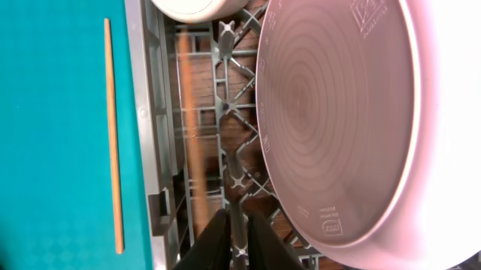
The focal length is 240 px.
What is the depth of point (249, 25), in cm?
22.9
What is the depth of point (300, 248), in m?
0.270
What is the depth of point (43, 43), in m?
0.235
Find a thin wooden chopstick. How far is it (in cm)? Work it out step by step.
Position in the image: (109, 64)
Opposite edges: (106, 19), (120, 254)
Apparent size = √((120 − 106)² + (254 − 19)²) = 235 px
True size ≈ 24.4 cm
Distance from the camera = focal length × true size ÷ apparent size = 240 × 24.4 ÷ 235 = 24.9 cm
